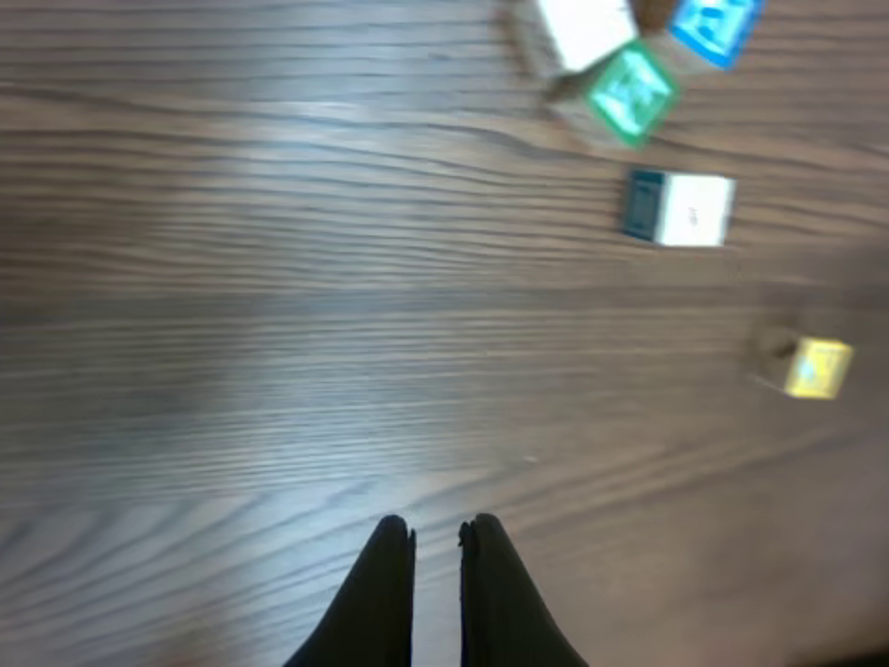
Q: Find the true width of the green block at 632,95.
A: 31 mm.
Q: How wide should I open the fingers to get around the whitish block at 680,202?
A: 30 mm.
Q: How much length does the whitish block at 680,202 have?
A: 42 mm.
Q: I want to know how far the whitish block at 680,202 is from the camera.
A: 249 mm.
